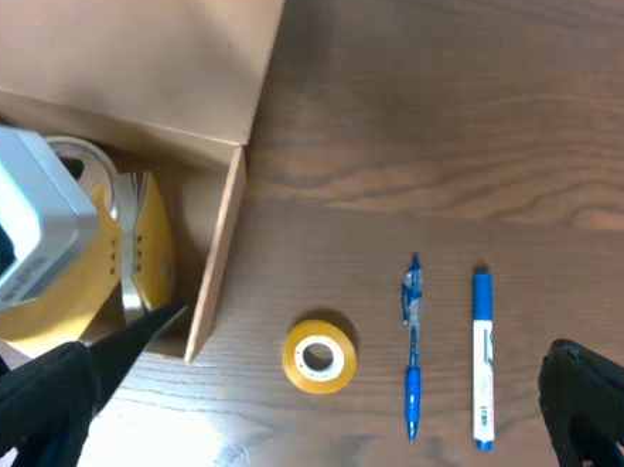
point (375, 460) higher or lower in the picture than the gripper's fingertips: lower
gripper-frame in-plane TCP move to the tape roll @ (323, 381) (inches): right: 0.2, down: 7.6
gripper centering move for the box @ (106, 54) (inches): left: 5.2, up: 1.6
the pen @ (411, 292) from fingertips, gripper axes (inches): right: 3.1, down: 5.8, forward: 9.6
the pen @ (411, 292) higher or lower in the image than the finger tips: higher
